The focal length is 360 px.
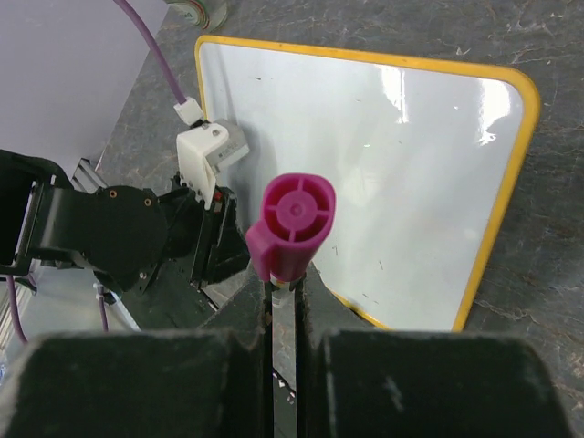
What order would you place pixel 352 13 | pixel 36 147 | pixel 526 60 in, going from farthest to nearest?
pixel 36 147 > pixel 352 13 > pixel 526 60

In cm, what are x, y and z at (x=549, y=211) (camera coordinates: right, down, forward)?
(19.8, -0.6, 26.9)

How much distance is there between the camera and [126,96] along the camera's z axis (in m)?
0.766

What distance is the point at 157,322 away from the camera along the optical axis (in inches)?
20.00

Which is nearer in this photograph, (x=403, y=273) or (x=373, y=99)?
(x=373, y=99)

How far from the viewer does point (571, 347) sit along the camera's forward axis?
0.809ft

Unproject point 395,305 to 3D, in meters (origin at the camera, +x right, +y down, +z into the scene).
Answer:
(0.083, 0.067, 0.280)

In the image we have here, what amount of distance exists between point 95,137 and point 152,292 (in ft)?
1.419

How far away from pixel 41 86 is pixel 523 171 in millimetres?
785

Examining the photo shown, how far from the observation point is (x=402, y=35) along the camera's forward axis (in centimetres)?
37.3

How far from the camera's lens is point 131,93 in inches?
27.56

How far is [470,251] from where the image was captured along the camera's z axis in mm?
216

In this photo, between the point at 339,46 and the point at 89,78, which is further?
the point at 89,78

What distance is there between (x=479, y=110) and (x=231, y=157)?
192mm

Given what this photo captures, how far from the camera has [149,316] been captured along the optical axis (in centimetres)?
52.0

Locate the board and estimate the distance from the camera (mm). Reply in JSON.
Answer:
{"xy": [383, 174], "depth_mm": 240}

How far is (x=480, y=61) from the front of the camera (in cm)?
32.1

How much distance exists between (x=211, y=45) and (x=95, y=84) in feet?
1.740
